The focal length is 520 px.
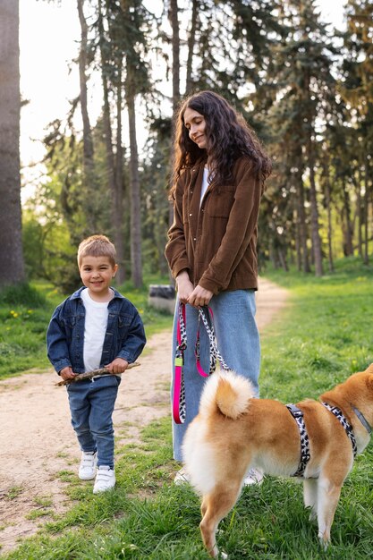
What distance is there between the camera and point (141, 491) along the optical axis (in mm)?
3582

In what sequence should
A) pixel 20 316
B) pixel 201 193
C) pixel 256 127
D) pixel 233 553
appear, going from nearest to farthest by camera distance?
pixel 233 553, pixel 201 193, pixel 20 316, pixel 256 127

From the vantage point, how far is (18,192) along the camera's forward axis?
10898mm

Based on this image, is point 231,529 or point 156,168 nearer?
point 231,529

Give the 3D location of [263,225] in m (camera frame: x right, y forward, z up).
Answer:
(4.10, 27.67, 2.88)

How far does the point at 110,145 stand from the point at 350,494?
1880 cm

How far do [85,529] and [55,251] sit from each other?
13.6m

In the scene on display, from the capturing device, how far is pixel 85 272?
3.78 meters

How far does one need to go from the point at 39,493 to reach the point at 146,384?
10.9 ft

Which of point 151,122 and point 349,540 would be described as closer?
point 349,540

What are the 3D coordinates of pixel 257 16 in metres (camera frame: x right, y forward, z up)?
(2.00, 14.73, 7.47)

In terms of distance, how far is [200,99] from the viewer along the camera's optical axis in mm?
3473

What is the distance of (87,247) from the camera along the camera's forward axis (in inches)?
149

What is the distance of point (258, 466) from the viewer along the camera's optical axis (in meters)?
2.70

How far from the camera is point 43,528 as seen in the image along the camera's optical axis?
9.99ft

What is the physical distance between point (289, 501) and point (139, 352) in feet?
4.70

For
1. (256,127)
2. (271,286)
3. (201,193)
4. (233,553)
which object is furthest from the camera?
(271,286)

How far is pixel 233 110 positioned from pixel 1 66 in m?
8.83

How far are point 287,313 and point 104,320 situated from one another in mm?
11308

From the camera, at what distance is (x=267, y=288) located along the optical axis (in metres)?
28.2

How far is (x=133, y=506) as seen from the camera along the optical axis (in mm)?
3154

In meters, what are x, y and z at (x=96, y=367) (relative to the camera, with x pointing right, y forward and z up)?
(-0.66, 3.78, -0.63)

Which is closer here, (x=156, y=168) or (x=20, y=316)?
(x=20, y=316)
